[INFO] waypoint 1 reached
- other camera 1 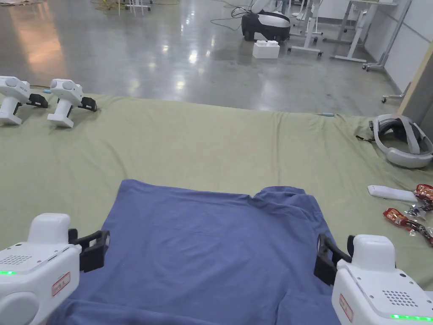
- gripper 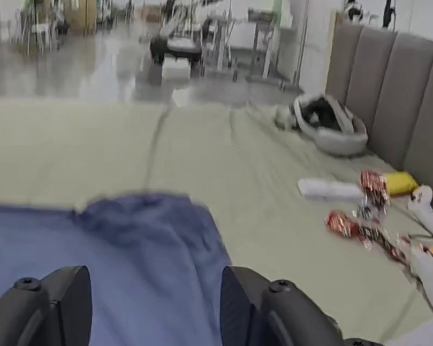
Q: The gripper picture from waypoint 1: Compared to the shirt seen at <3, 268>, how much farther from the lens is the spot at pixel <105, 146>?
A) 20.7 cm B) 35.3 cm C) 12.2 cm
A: B) 35.3 cm
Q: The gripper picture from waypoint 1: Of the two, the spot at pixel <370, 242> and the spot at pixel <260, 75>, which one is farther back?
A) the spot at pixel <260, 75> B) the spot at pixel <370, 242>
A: A) the spot at pixel <260, 75>
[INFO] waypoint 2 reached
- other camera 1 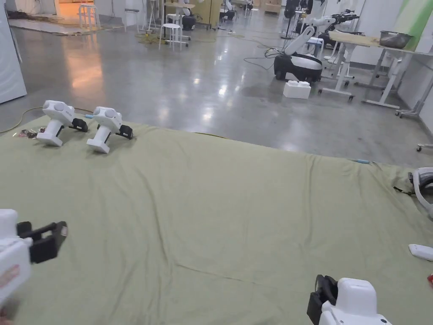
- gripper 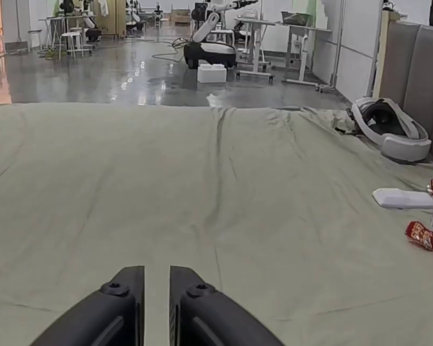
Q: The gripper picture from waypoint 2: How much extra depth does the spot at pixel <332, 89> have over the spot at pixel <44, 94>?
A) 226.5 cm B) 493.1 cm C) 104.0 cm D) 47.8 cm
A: D) 47.8 cm
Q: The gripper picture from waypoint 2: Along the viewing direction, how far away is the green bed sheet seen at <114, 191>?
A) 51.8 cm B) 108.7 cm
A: A) 51.8 cm
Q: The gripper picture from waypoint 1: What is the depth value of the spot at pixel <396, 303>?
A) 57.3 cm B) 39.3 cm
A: B) 39.3 cm
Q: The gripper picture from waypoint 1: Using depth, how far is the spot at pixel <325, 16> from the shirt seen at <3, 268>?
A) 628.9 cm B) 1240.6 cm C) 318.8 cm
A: C) 318.8 cm
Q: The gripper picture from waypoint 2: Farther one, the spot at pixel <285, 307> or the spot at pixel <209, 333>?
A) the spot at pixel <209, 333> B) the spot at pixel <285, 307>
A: B) the spot at pixel <285, 307>
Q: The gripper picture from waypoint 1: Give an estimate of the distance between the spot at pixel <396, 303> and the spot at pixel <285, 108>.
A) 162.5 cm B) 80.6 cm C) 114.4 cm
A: B) 80.6 cm
